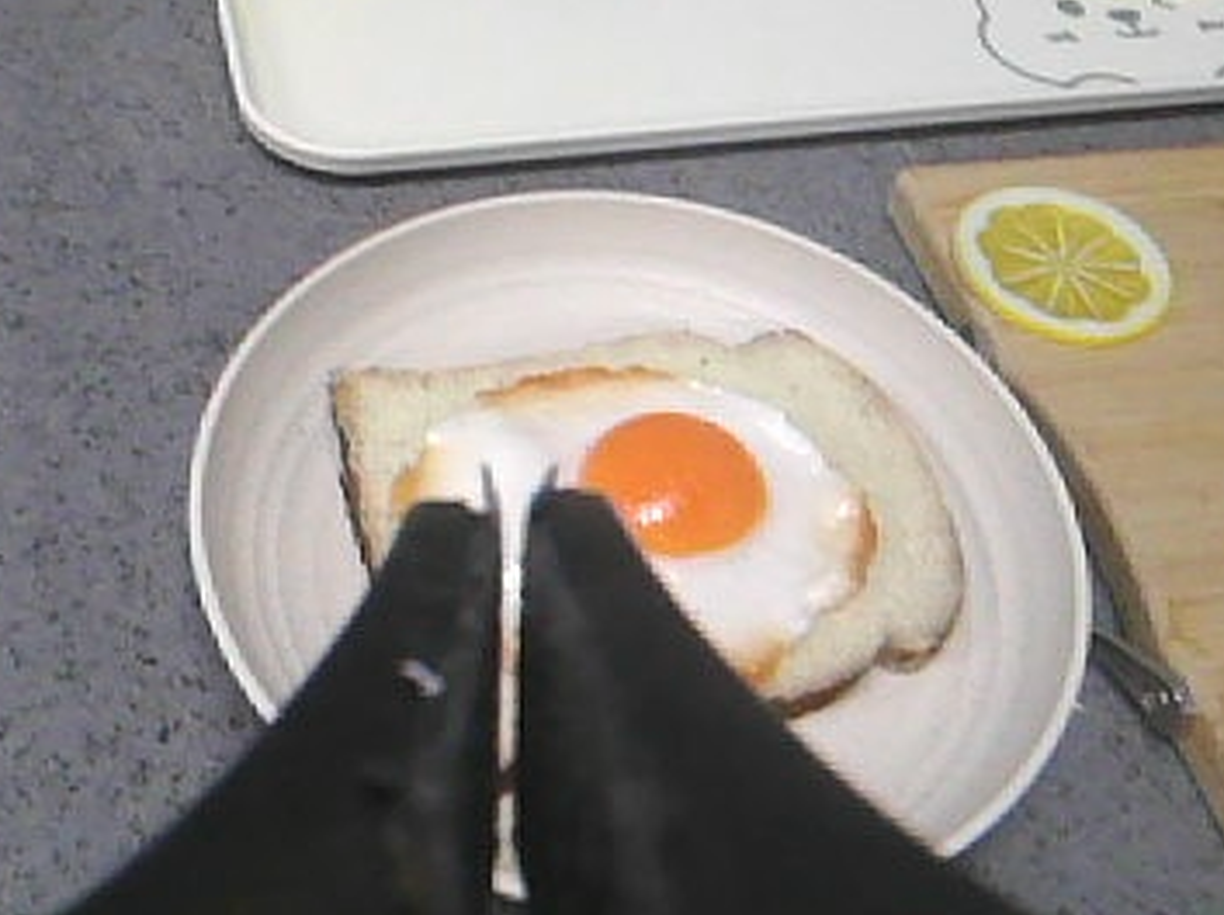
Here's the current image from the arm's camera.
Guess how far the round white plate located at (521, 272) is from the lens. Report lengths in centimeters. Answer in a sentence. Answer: The z-distance from the camera to the round white plate located at (521, 272) is 44.8 cm.
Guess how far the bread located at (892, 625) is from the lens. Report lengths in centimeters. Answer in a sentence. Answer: The z-distance from the camera to the bread located at (892, 625) is 37.1 cm.
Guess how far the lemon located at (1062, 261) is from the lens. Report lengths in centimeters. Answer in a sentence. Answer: The z-distance from the camera to the lemon located at (1062, 261) is 46.9 cm.
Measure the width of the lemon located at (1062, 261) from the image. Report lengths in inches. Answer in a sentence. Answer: The real width of the lemon located at (1062, 261) is roughly 2.4 in.
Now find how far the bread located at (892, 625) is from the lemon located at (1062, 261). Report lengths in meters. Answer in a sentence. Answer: Measured point to point, the lemon located at (1062, 261) and the bread located at (892, 625) are 0.142 m apart.
